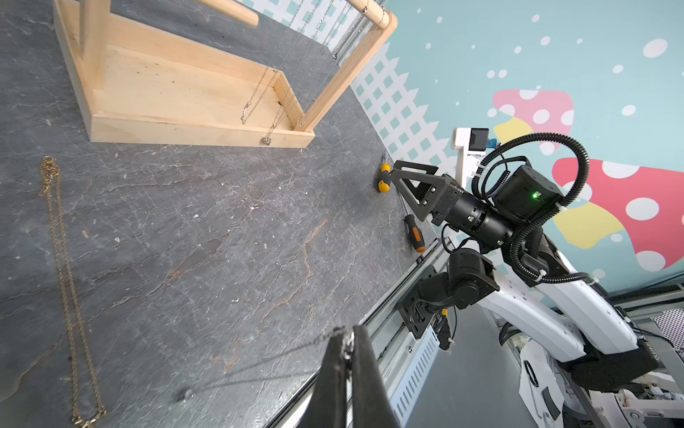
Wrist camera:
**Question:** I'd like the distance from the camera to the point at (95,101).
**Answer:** About 0.229 m

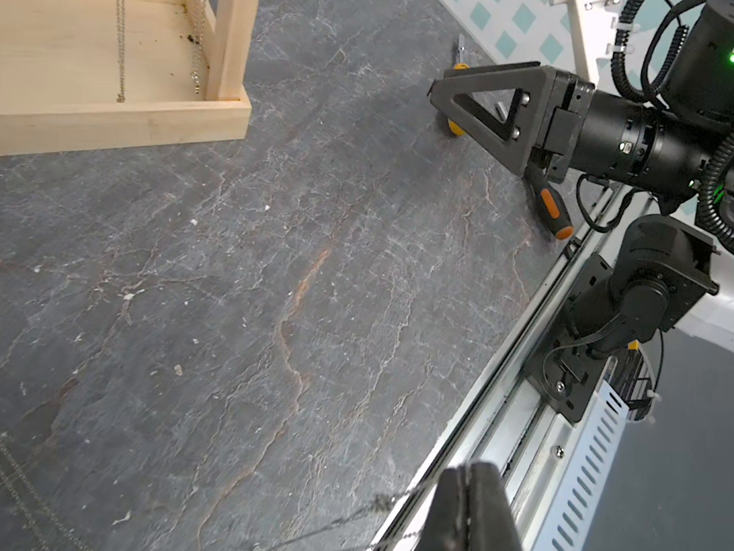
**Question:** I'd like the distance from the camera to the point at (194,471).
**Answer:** About 0.296 m

